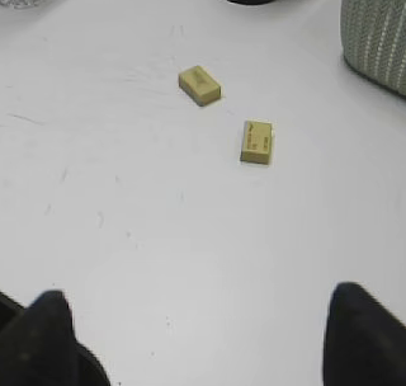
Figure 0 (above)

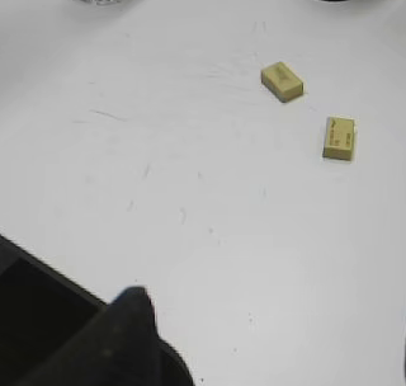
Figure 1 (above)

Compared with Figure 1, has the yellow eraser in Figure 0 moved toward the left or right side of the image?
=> left
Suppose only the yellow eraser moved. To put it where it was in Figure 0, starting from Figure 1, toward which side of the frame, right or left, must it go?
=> left
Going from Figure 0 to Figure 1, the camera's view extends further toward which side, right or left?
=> left
